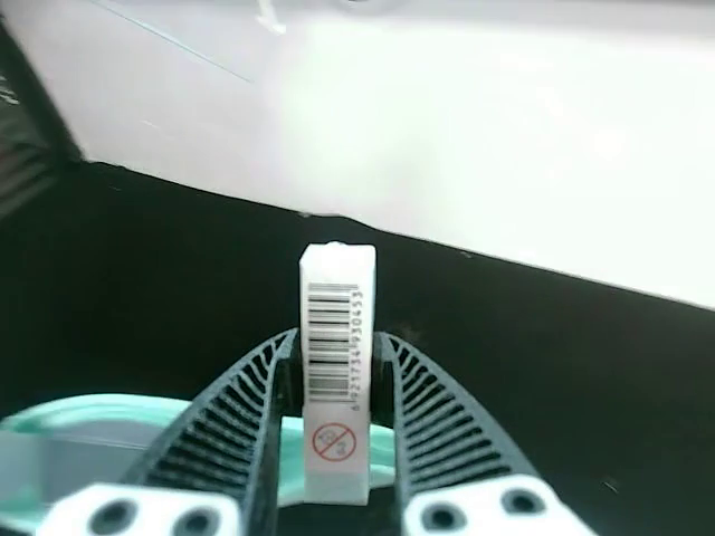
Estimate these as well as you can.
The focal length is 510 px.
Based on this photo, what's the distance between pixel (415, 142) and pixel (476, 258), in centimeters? Best guess: 12.9 centimetres.
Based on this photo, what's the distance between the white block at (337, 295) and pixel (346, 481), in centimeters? Best guess: 5.0 centimetres.
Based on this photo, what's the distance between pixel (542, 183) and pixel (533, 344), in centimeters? Best guess: 13.5 centimetres.
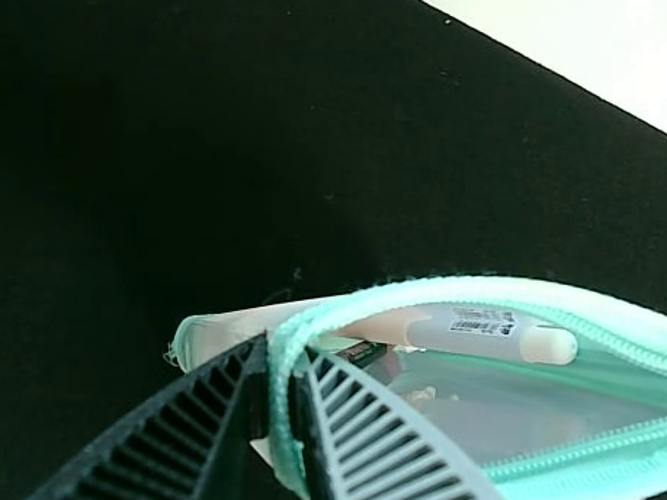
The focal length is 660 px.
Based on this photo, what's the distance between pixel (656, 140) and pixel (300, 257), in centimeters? Best guess: 16.6 centimetres.
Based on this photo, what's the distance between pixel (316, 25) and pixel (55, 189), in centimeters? Best guess: 11.6 centimetres.
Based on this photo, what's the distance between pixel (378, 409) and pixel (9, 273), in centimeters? Best guess: 17.4 centimetres.
